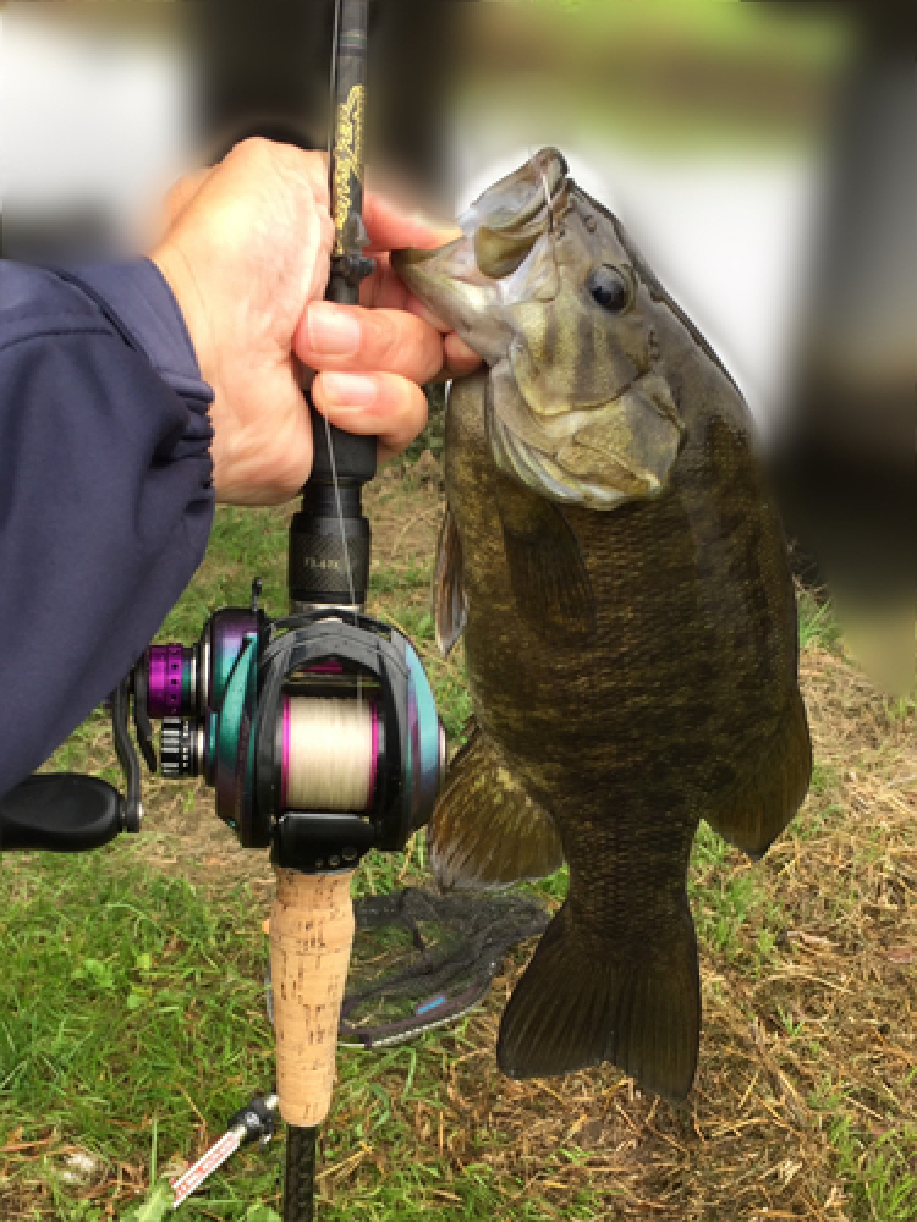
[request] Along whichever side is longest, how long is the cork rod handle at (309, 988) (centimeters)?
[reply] 9
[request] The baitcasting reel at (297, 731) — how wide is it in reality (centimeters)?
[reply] 10
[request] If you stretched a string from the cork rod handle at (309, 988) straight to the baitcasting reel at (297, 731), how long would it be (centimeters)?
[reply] 14
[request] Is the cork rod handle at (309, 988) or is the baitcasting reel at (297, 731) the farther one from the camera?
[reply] cork rod handle
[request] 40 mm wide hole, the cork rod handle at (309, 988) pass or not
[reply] Yes
